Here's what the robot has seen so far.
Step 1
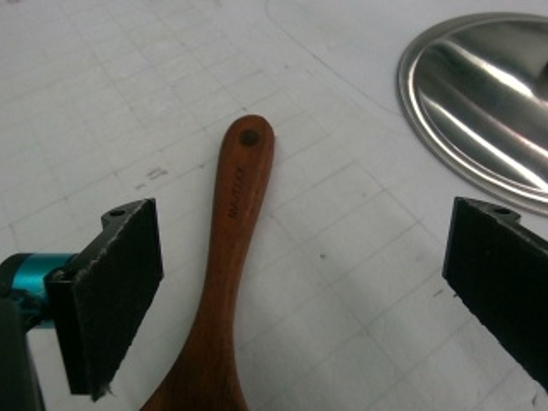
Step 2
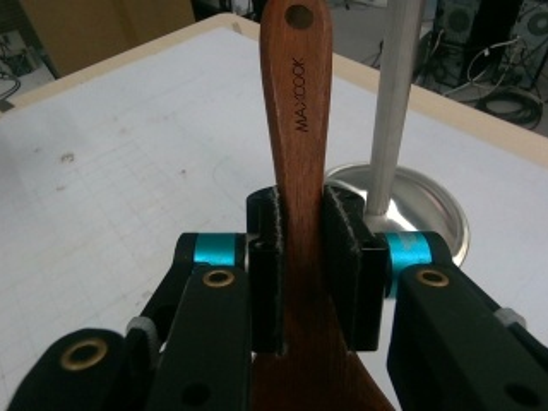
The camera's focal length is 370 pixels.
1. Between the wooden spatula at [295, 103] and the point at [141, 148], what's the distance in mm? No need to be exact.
377
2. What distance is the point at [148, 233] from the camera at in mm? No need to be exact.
341
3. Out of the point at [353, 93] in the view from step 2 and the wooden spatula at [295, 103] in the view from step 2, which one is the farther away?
point at [353, 93] in the view from step 2
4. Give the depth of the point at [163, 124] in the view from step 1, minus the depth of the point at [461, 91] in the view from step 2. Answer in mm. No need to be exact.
-1378
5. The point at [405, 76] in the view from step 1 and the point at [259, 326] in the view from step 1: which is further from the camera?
point at [405, 76] in the view from step 1
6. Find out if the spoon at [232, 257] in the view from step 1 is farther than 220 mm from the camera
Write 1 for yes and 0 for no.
0
